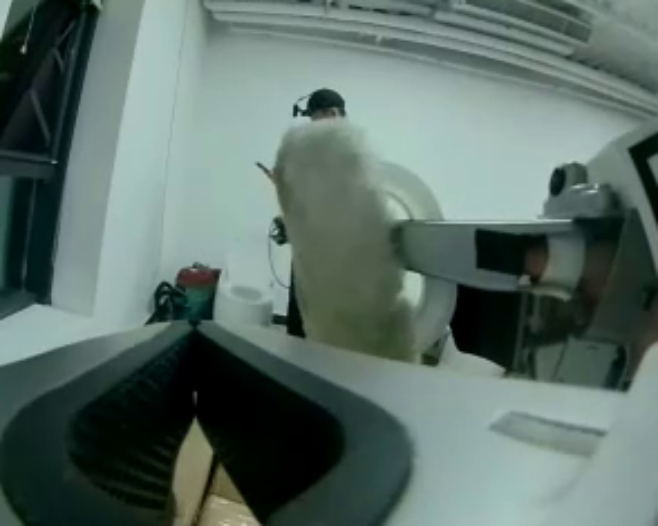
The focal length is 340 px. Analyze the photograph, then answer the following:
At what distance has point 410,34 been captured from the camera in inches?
94.12

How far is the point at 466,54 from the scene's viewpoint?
2.880 meters

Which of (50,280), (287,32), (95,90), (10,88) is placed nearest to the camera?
(10,88)

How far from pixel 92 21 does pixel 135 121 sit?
0.526 m

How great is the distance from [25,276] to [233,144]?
1918 millimetres

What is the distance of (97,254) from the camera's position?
1.224m

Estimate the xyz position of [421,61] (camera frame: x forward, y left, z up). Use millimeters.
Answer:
(2842, -957, 1735)

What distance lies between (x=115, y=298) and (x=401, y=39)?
2.789 metres

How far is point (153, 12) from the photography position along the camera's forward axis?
1131mm

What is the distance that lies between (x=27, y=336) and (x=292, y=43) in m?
2.853

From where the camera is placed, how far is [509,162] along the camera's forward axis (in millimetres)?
3220

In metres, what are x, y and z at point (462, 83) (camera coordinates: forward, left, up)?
(2.967, -1.334, 1.547)

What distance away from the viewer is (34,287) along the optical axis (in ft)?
3.846

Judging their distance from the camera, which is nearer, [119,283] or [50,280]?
[50,280]

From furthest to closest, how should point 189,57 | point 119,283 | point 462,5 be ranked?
point 462,5 > point 189,57 > point 119,283

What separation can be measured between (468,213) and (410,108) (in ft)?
3.530

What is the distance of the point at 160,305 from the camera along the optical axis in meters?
2.370

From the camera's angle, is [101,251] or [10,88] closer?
[10,88]

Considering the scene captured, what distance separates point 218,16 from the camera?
2.099 meters

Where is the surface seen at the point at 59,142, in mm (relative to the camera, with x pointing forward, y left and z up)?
(1036, 1104, 464)

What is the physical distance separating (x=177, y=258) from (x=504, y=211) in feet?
9.882

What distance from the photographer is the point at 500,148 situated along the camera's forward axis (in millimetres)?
3172

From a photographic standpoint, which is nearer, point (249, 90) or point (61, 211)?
point (61, 211)
